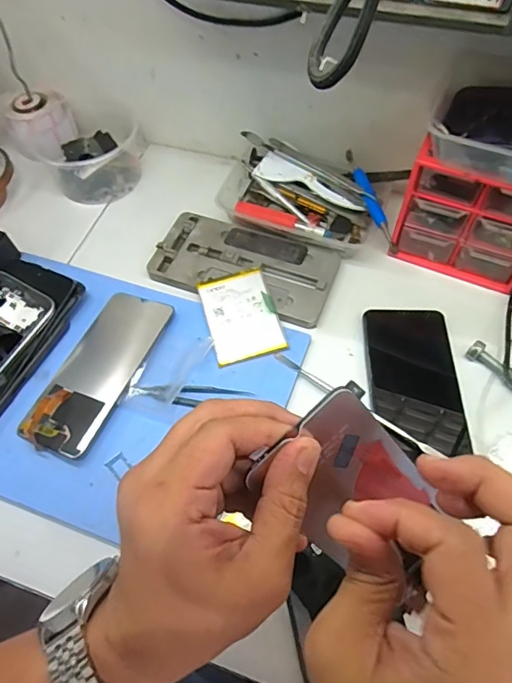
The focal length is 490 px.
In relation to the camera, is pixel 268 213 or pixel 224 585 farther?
pixel 268 213

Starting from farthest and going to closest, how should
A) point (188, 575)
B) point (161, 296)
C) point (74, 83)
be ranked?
point (74, 83)
point (161, 296)
point (188, 575)

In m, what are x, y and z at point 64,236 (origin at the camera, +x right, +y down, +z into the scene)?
(-0.210, -0.115, 0.539)

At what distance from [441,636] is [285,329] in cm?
30.0

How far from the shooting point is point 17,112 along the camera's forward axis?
57.3cm

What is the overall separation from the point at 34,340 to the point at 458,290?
400 millimetres

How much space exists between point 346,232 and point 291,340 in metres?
0.15

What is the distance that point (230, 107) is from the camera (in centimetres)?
53.0

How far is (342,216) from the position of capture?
0.52m

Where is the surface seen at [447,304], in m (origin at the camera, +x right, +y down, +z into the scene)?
(0.185, -0.036, 0.474)

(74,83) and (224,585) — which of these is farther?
(74,83)

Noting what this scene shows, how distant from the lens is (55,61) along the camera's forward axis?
54.2 centimetres

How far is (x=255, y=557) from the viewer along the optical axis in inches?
8.55

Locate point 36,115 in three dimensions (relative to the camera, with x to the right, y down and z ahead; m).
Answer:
(-0.252, -0.260, 0.564)

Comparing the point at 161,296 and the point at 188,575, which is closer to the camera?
the point at 188,575

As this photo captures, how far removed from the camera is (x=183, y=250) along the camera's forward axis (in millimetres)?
500

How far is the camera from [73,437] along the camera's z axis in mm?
394

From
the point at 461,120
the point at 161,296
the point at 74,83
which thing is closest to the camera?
the point at 461,120

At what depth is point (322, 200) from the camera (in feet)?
1.72

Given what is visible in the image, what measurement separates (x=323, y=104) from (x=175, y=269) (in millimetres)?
230

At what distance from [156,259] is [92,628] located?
0.34m

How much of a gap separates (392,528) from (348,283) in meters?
0.33

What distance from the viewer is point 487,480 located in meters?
0.20
